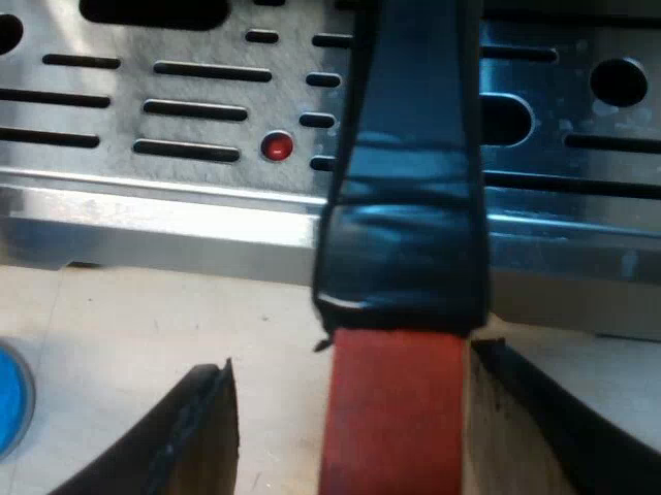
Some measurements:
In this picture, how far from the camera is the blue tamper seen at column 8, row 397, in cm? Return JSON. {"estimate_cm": 24}
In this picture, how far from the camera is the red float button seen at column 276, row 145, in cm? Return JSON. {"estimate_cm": 22}
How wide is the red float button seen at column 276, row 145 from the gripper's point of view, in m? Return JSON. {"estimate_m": 0.01}
